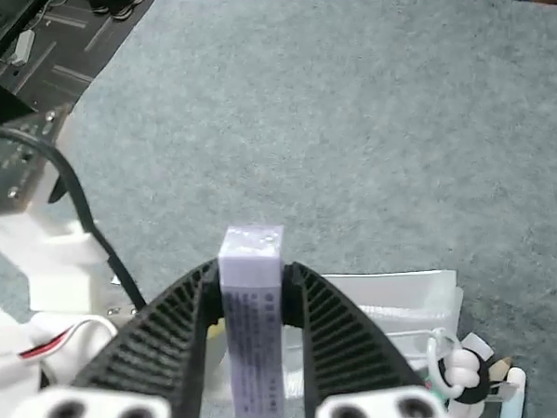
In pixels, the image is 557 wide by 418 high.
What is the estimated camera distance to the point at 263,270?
0.119 metres

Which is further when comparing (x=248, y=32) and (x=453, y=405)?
(x=248, y=32)

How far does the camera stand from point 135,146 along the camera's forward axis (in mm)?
510

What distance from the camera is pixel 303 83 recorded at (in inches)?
17.98

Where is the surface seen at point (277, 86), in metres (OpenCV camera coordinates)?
(-0.001, -0.136, 0.468)

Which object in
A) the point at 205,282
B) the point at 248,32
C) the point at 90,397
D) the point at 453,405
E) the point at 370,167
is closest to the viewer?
the point at 90,397

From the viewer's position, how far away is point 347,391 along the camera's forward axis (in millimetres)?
83

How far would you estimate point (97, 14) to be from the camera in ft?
5.814

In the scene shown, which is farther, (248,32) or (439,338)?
(248,32)

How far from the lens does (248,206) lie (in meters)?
0.422

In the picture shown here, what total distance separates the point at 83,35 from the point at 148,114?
1.513 meters

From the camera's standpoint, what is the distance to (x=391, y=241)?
35.8 cm

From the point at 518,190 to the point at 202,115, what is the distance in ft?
1.087

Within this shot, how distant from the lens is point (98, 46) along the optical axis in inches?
66.37

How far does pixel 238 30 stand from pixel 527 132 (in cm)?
34.5

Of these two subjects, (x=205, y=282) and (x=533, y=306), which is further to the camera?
(x=533, y=306)

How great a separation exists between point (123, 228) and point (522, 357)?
0.390m

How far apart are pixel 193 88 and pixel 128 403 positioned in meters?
0.479

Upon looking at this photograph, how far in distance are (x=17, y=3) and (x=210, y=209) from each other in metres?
2.024

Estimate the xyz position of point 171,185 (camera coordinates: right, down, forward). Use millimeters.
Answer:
(-118, -26, 466)

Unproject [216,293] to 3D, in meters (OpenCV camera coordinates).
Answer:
(-0.018, 0.025, 0.123)

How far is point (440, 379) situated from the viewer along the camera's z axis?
0.279 meters

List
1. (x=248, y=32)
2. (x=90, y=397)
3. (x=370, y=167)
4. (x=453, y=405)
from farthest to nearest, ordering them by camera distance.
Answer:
1. (x=248, y=32)
2. (x=370, y=167)
3. (x=453, y=405)
4. (x=90, y=397)
